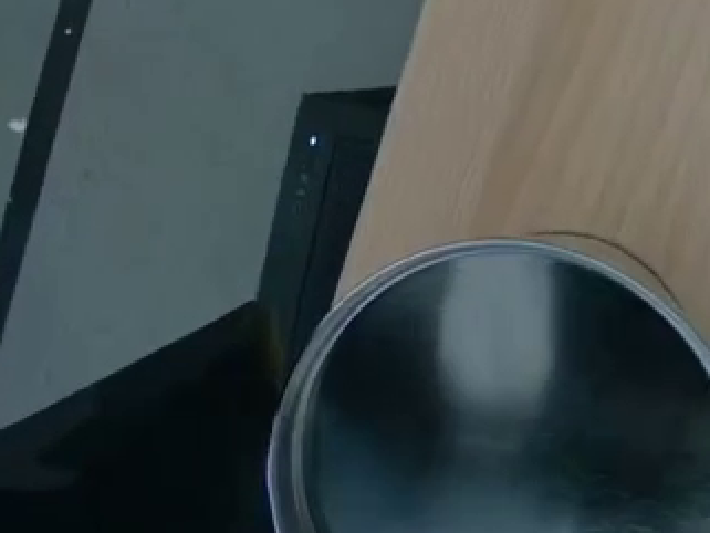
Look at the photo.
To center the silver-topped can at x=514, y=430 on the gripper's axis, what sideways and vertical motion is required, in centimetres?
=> left 0.2; down 0.4
